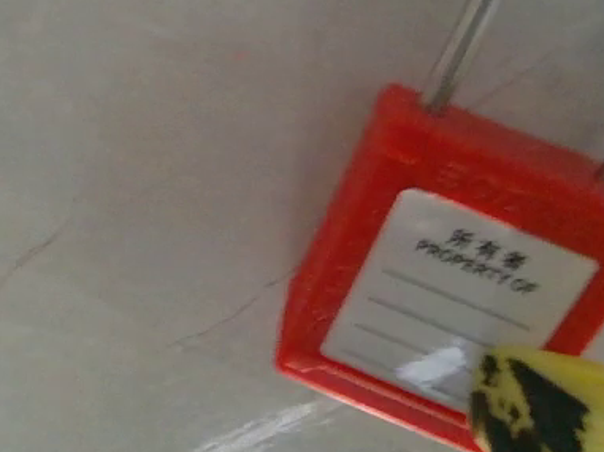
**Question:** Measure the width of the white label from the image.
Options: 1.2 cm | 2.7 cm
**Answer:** 2.7 cm

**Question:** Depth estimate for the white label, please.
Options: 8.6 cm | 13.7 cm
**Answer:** 8.6 cm

